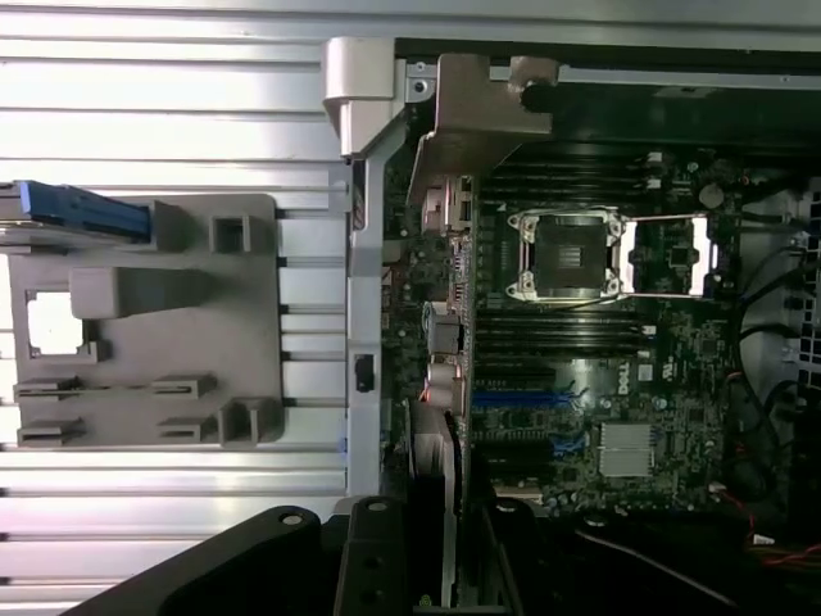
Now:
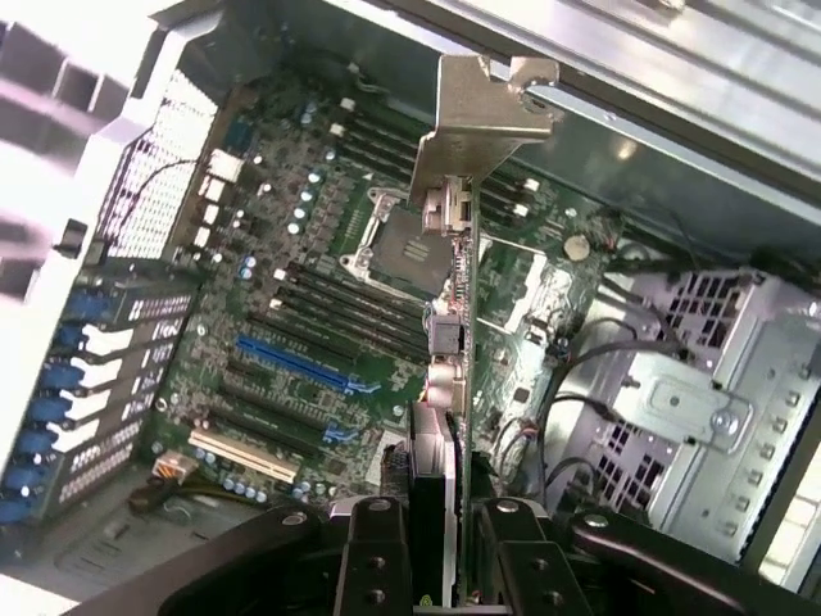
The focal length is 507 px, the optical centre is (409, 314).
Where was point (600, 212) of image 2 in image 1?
[717, 156]
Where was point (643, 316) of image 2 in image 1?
[786, 232]
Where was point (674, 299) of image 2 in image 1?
[811, 206]
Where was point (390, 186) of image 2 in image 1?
[525, 209]
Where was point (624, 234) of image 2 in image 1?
[744, 166]
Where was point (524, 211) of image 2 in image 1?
[657, 183]
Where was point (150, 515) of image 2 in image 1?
hidden
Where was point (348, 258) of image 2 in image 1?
[513, 287]
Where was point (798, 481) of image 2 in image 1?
out of view
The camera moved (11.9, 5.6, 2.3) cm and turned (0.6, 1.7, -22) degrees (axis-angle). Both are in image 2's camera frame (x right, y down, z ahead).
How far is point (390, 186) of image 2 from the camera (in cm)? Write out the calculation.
Same point in image 1: (525, 209)
Lens distortion: small
Without the rotation = (525, 209) rotated by (-0.6, -1.7, 22) degrees = (539, 263)
Shift in x = 539 - 390 = 149 px
Pixels from centre = 539 - 409 = 130 px
Depth = (focal length * move right - pixels from centre * move ahead) / shift = (507 * 11.9 - 130 * 2.3) / 149 = (6033.3 - 299) / 149 = 5734.3 / 149 = 38.5 cm
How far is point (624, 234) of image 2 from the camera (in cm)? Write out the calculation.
Same point in image 1: (744, 166)
Lens distortion: small
Without the rotation = (744, 166) rotated by (-0.6, -1.7, 22) degrees = (752, 305)
Shift in x = 752 - 624 = 128 px
Pixels from centre = 752 - 409 = 343 px
Depth = (focal length * move right - pixels from centre * move ahead) / shift = (507 * 11.9 - 343 * 2.3) / 128 = (6033.3 - 788.9) / 128 = 5244.4 / 128 = 41.0 cm
